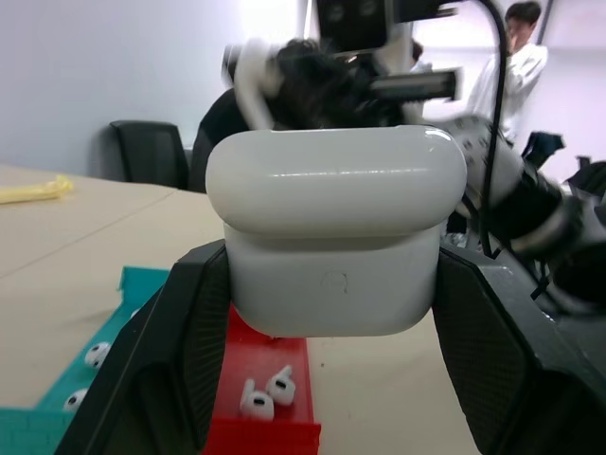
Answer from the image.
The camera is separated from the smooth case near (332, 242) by 8.3 cm.
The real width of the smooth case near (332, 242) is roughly 4.9 cm.
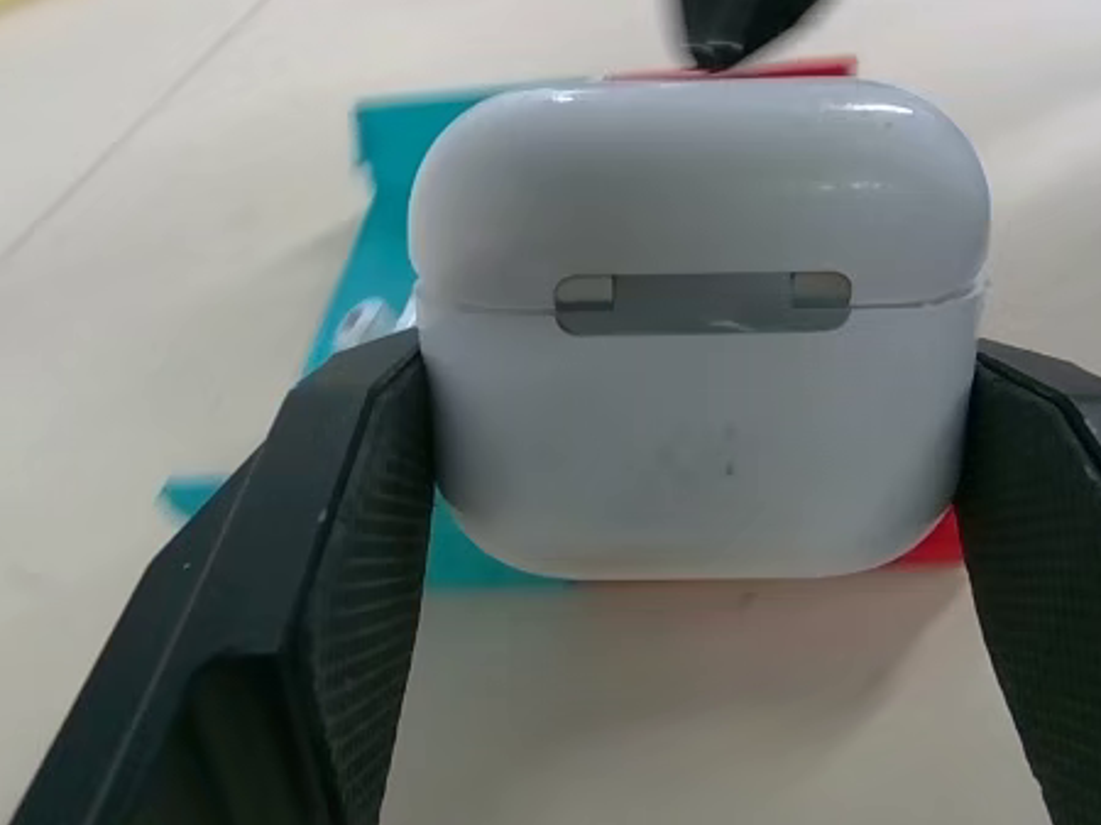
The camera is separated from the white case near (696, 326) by 8.5 cm.
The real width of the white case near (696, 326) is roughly 5.1 cm.
